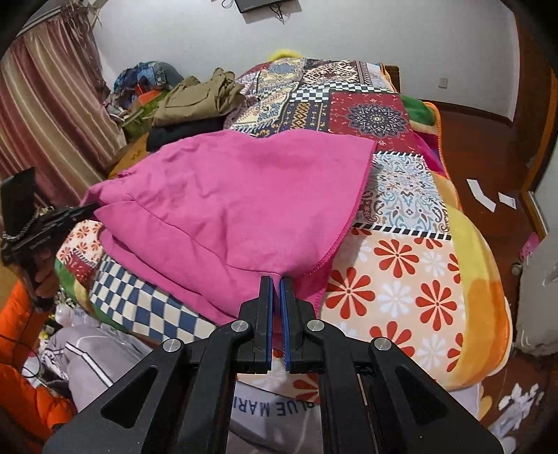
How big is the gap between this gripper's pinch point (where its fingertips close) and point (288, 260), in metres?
0.02

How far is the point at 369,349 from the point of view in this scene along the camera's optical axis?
6.6 cm

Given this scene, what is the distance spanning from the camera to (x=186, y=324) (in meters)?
0.14

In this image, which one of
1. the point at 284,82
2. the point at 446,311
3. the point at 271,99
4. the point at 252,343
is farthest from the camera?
the point at 284,82

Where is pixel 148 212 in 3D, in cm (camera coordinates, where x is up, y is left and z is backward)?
(1.7, 11.2, -17.1)

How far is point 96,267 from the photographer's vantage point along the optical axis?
0.761ft

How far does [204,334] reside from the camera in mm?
138

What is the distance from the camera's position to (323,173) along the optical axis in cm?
20.3

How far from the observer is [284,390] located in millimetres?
122

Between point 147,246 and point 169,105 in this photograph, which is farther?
point 169,105

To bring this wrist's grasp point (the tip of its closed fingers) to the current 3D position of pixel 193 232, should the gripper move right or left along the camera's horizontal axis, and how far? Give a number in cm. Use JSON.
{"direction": "left", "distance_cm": 6.3}

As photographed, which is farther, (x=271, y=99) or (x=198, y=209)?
(x=271, y=99)

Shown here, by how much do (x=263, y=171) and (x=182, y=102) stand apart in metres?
0.41

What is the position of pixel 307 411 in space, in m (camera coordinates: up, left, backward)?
(-0.146, -0.028, -0.128)

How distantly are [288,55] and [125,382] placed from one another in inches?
69.45

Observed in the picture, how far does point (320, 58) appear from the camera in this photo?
117.0 centimetres

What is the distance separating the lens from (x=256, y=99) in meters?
0.56

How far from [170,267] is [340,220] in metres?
0.13

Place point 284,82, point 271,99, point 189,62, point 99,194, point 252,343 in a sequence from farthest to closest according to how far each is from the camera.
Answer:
point 189,62 > point 284,82 > point 271,99 > point 99,194 > point 252,343

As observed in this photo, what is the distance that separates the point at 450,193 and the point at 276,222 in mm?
288

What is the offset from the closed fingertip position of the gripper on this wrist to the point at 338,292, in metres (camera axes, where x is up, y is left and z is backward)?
(-0.009, -0.048, -0.023)

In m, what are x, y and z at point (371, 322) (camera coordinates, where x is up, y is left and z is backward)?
(-0.066, -0.072, -0.135)

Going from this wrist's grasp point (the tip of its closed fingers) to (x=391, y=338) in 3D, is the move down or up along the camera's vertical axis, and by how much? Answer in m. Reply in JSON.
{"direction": "down", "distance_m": 0.040}

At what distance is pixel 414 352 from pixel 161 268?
202 mm

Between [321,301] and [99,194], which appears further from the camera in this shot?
[99,194]

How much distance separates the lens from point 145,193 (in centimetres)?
17.8

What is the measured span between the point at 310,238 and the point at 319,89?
42.6cm
